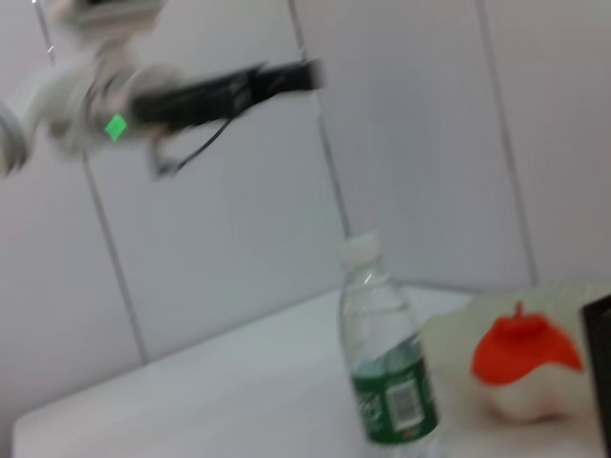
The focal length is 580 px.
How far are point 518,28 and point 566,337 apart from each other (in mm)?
360

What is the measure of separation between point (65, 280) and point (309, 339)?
372mm

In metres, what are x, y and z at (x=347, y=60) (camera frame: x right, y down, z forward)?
(0.057, -0.270, 0.922)

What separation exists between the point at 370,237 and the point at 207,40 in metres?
0.643

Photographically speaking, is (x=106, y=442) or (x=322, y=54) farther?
(x=322, y=54)

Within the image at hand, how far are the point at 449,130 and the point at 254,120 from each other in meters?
0.350

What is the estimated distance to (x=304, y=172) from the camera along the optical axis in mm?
1031

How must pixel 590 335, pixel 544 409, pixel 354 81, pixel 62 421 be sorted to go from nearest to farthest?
pixel 590 335 → pixel 544 409 → pixel 62 421 → pixel 354 81

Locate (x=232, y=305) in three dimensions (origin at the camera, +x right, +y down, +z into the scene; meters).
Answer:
(-0.135, 0.128, 0.980)

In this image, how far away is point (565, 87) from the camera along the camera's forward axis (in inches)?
24.49

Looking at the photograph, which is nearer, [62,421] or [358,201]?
[62,421]

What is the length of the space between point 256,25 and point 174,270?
1.417ft

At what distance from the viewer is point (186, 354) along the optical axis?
35.56 inches

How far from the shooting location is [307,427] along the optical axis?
55.1 cm

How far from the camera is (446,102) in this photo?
0.775 meters

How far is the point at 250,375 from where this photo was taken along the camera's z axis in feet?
2.410

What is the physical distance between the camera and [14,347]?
830 mm

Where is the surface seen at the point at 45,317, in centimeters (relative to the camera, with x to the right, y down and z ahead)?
(-38.7, 12.6, 84.8)

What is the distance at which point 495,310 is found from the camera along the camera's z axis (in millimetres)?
592

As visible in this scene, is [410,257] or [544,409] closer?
[544,409]

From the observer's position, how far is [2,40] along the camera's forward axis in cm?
81.3

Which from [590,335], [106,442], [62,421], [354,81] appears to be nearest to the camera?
[590,335]

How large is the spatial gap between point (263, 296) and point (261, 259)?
0.065 metres
